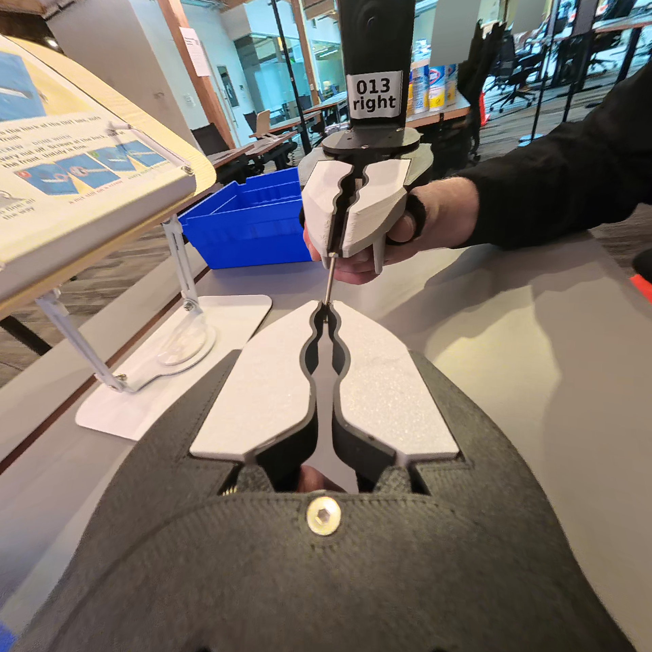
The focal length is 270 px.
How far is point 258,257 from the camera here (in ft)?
1.55

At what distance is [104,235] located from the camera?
0.714ft

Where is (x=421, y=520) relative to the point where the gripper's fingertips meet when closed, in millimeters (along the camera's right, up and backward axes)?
(17, -45, 94)

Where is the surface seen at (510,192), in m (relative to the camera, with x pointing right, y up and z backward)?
(0.190, 0.137, -0.281)

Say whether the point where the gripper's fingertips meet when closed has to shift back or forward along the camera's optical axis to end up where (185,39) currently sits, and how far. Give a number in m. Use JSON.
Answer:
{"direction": "forward", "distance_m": 3.090}

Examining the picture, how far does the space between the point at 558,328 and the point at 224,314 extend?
0.38m

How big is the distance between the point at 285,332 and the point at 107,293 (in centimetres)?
345.6

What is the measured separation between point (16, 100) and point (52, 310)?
7.96 inches

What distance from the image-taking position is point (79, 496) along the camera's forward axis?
9.22 inches

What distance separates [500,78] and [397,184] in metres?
6.42

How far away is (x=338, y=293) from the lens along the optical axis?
14.42 inches

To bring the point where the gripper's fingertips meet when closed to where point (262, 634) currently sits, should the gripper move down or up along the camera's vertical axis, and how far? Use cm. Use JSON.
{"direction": "down", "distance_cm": 5.2}

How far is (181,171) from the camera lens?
0.28m

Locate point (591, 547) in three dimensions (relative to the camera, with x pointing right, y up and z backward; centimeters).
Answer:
(13.7, -11.5, -14.1)

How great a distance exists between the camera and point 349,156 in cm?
19.9

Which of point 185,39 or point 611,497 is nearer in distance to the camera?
point 611,497

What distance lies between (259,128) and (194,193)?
3.70 metres

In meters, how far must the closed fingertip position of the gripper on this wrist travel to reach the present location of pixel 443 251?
0.31

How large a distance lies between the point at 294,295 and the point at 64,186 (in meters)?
0.25

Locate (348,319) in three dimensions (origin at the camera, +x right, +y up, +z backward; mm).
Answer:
(9, 3, -111)

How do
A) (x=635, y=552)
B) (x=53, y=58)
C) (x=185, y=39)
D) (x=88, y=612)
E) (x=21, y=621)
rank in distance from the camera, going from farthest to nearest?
(x=185, y=39), (x=53, y=58), (x=21, y=621), (x=635, y=552), (x=88, y=612)

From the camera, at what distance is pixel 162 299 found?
48.2 centimetres

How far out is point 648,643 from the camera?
0.12 metres

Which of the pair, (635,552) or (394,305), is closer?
(635,552)

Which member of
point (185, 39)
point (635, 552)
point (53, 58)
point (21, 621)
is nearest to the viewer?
point (635, 552)

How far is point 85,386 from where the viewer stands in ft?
1.14

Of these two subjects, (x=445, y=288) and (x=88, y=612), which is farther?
(x=445, y=288)
